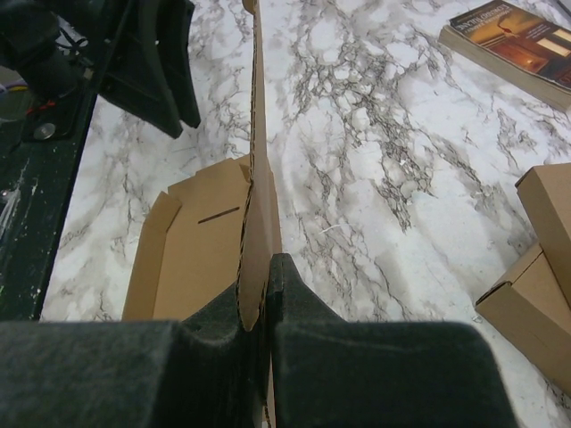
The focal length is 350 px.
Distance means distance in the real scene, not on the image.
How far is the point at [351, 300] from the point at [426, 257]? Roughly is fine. Going straight from the point at [351, 300] to the point at [426, 257] covers 87 millimetres.
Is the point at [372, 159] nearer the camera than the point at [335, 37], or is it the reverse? Of the point at [372, 159] and the point at [335, 37], the camera is closer to the point at [372, 159].
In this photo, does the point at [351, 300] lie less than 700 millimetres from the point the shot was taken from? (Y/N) Y
